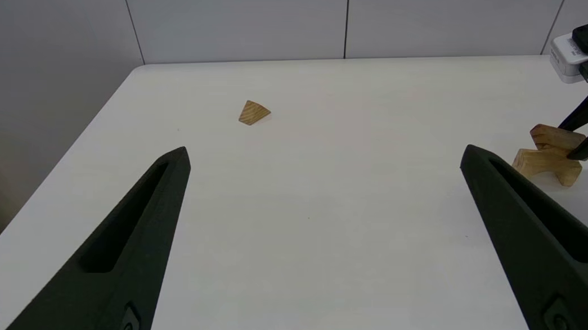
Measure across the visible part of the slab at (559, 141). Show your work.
Real size: about 5.0 cm
Edge pixels: (530, 134), (578, 146)
Size in pixels = sqrt((578 - 530)^2 + (146 - 134)^2) = 49 px
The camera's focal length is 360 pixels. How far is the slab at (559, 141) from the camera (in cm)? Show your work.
Depth = focal length * real size / size in pixels = 360 * 5.0 / 49 = 36.7 cm
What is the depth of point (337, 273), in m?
0.334
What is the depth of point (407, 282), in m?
0.326
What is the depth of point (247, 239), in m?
0.365
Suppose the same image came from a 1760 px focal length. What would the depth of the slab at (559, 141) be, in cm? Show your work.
Depth = focal length * real size / size in pixels = 1760 * 5.0 / 49 = 179.6 cm
